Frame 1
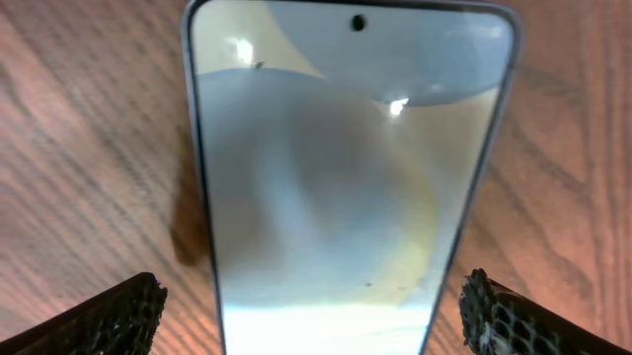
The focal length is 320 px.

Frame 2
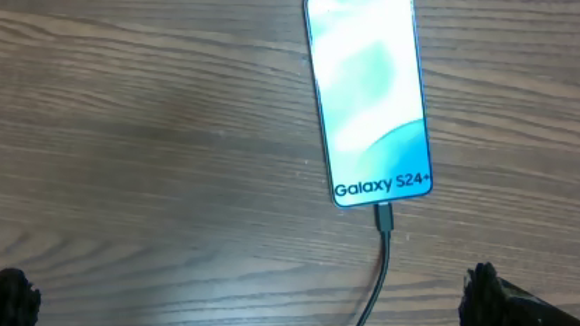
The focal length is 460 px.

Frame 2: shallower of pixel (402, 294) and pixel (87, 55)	pixel (87, 55)
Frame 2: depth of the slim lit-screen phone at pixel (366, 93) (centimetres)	32.9
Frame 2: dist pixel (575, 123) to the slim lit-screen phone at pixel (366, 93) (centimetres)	16.3
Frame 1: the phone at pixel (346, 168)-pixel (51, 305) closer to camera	phone at pixel (346, 168)
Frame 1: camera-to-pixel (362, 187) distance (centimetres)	8.5
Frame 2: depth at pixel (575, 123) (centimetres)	35.6
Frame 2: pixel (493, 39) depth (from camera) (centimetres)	33.9
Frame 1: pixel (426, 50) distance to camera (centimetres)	7.2
